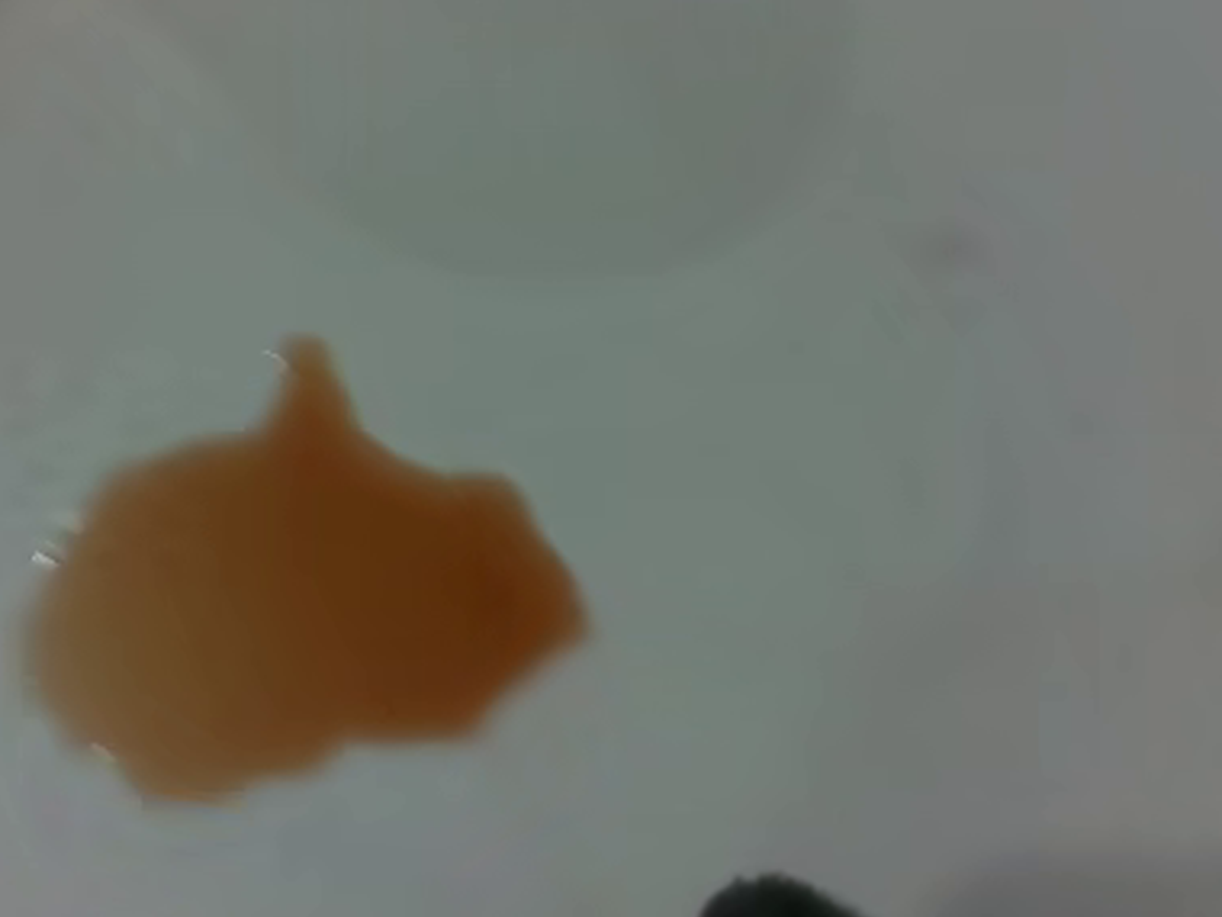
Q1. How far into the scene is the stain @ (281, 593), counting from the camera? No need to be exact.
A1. 23 centimetres.

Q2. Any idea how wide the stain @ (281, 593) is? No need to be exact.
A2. 5 centimetres.

